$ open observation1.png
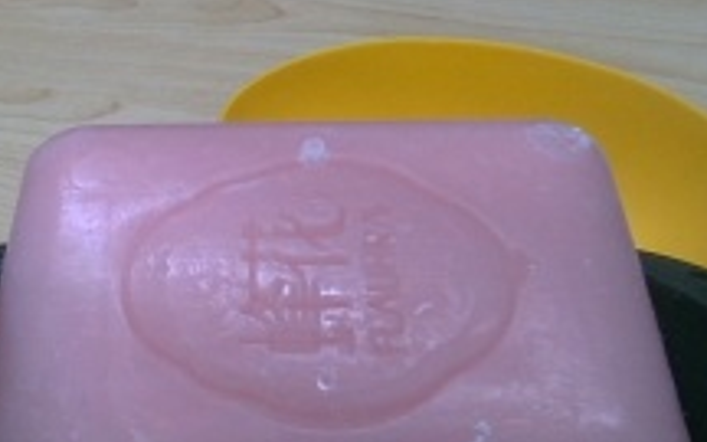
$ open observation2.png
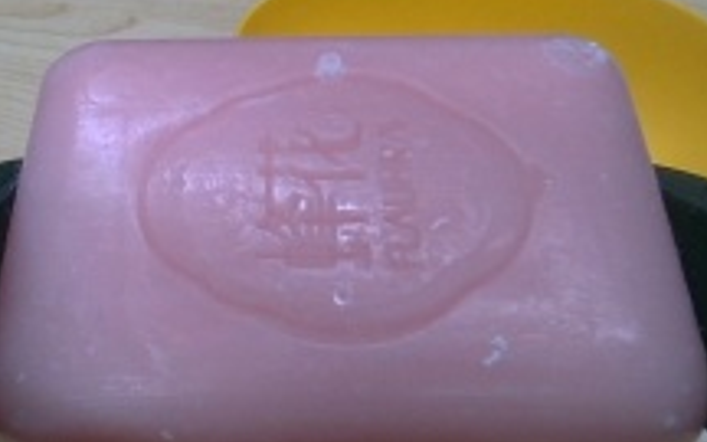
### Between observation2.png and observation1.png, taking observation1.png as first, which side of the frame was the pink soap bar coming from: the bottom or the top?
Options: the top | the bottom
the bottom

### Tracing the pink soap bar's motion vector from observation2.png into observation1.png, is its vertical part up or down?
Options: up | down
down

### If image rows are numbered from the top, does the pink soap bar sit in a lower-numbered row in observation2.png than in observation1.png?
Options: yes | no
yes

